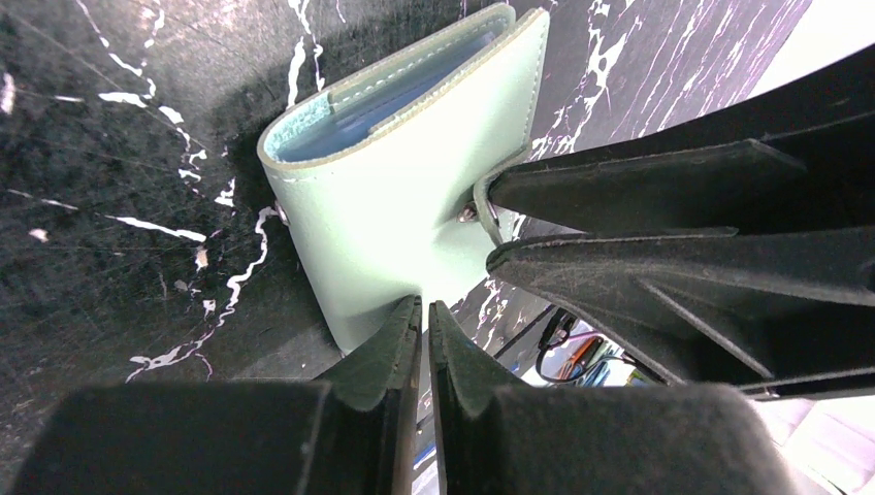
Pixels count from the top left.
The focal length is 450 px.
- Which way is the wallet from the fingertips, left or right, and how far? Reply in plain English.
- From here, 8 millimetres to the left.
